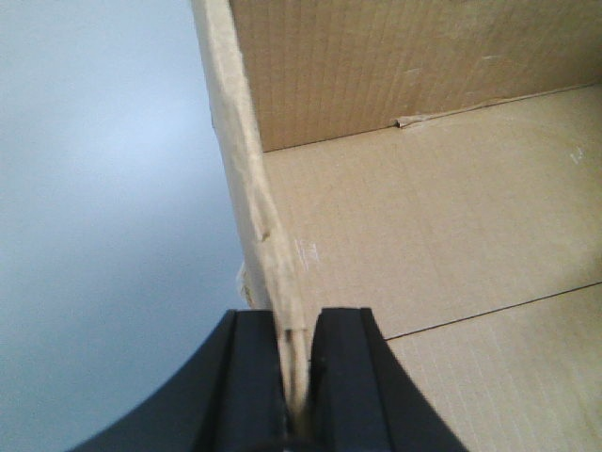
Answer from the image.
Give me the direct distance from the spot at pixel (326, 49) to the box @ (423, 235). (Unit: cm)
13.8 centimetres
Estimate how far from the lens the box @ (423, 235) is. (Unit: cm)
31.3 centimetres
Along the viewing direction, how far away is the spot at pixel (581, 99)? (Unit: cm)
36.1 centimetres
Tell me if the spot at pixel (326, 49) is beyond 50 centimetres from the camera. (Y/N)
N
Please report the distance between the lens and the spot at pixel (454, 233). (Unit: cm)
31.5 centimetres
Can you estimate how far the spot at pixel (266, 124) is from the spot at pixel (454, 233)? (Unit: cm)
14.6 centimetres
